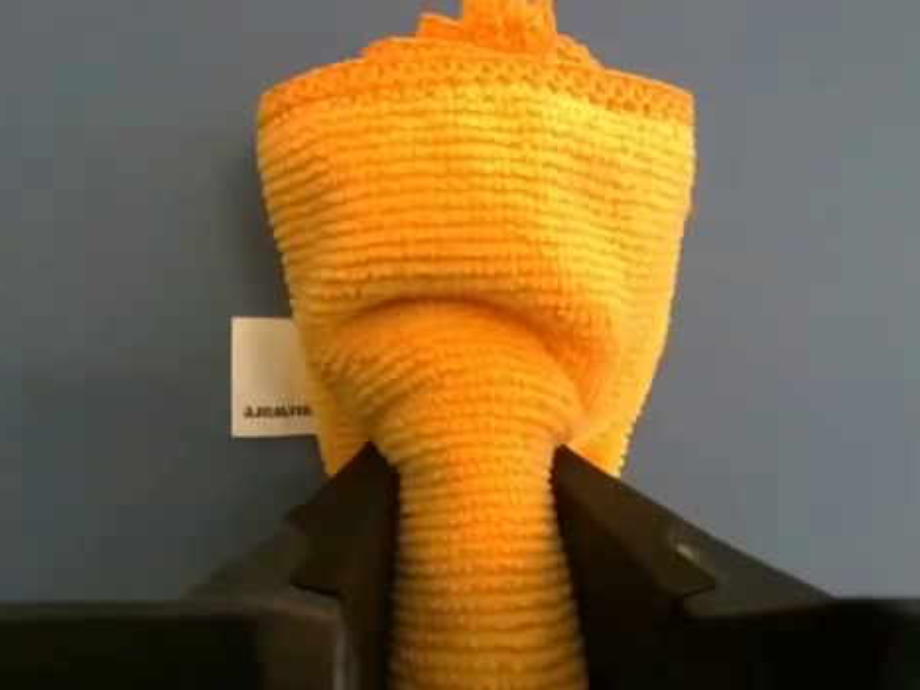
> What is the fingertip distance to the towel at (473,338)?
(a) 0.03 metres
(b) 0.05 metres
a
